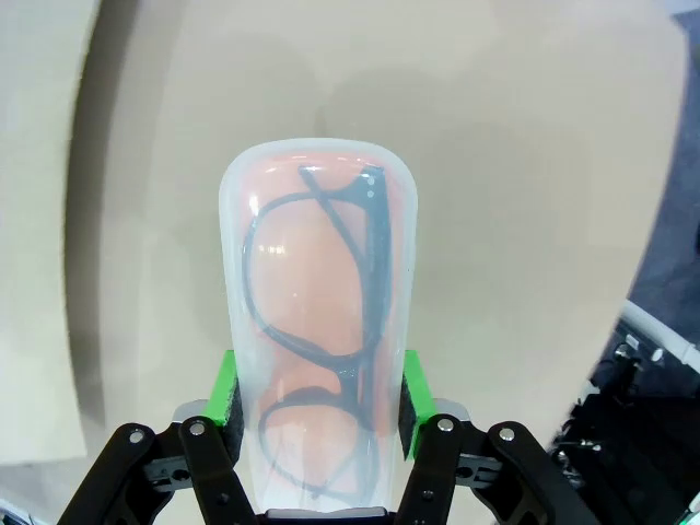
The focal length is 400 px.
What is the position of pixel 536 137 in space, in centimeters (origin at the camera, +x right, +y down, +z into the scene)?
(9.9, -7.1, 18.7)

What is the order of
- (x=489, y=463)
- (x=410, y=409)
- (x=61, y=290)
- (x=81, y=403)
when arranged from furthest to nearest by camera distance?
(x=81, y=403) → (x=61, y=290) → (x=410, y=409) → (x=489, y=463)

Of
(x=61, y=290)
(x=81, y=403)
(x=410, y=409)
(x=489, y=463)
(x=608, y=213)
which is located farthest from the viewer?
(x=81, y=403)

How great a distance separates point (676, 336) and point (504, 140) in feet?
3.687

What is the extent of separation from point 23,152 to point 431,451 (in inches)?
8.10

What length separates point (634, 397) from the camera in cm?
125.3

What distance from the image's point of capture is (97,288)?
200 millimetres

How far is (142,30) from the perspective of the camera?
156 mm

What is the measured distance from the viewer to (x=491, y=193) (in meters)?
0.196

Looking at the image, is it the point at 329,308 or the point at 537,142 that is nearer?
the point at 329,308

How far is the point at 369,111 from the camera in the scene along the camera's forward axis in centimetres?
17.9

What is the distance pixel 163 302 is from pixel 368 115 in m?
0.149

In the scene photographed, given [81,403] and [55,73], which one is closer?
[55,73]

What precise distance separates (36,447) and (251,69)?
0.271 meters

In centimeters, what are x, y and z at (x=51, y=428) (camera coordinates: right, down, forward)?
(-19.4, 10.3, 18.9)

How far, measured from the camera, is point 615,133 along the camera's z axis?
187 millimetres

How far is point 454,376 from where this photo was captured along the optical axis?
23.2 cm

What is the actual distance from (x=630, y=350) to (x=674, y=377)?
40.4 centimetres

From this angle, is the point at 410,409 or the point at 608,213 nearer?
the point at 410,409

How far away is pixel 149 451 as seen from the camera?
0.084m

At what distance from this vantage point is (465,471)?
0.312 feet

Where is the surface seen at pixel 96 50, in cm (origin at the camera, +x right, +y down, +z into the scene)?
(-13.5, -11.6, 15.6)

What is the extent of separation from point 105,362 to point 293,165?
0.201m
